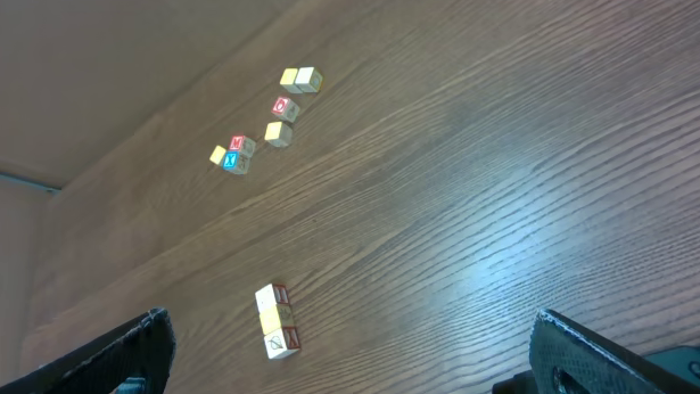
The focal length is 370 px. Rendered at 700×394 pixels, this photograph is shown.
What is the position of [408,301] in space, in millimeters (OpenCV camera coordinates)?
(68, 121, 429)

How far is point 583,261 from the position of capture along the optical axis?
352mm

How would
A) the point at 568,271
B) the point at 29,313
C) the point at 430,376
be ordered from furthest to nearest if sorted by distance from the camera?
the point at 29,313 → the point at 430,376 → the point at 568,271

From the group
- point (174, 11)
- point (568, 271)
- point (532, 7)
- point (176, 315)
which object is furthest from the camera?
point (174, 11)

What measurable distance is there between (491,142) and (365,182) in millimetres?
169

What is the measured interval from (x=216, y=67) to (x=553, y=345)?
0.857 m

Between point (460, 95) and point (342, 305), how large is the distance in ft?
1.019

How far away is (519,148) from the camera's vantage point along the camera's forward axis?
1.364 feet

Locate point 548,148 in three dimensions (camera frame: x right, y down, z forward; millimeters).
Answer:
(216, -53, 400)

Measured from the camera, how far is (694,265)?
0.311 metres

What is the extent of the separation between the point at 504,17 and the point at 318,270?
16.41 inches

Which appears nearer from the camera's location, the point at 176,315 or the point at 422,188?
the point at 422,188

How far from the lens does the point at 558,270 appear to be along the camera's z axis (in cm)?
36.1

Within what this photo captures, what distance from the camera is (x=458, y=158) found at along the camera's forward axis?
45.0 centimetres

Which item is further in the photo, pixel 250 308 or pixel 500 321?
pixel 250 308

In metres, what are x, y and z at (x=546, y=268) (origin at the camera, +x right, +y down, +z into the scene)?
(0.196, 0.071, 0.366)

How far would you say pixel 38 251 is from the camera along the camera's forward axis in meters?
0.975

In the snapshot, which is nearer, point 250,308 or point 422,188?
point 422,188

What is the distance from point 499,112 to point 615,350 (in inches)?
16.37

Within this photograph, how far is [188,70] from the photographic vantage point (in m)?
0.813

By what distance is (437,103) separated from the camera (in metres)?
0.491

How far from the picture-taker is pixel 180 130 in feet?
2.626

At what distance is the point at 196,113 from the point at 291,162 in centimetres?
33.0
